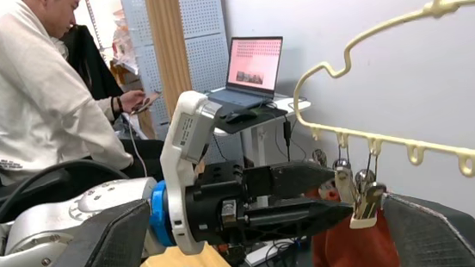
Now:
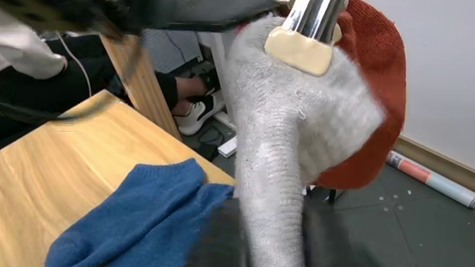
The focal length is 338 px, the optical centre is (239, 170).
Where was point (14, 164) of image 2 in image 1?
hidden
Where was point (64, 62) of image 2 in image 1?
[132, 160]
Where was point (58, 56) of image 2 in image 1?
[128, 155]
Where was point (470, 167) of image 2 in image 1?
out of view
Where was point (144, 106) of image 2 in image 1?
hidden
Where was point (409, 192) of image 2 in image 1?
out of view
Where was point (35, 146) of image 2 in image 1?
hidden
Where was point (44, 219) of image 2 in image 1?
out of view
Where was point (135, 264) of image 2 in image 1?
out of view
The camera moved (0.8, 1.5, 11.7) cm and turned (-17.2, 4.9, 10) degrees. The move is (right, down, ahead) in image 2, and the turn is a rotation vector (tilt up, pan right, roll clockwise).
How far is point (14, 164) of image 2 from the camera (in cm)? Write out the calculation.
Same point in image 1: hidden, so can't triangulate
Depth by eye ≈ 47.4 cm
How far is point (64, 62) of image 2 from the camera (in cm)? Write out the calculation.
Same point in image 1: (132, 160)
Lens distortion: small
Without the rotation = (132, 160) rotated by (17.2, -4.9, -10) degrees = (84, 76)
Parallax in x = 84 - 64 = 20 px
Pixels from centre = 84 - 239 = -155 px
Depth = (focal length * move right - pixels from centre * move ahead) / parallax = (338 * 0.8 - (-155) * 11.7) / 20 = (270.4 - (-1813.5)) / 20 = 2083.9 / 20 = 104.2 cm
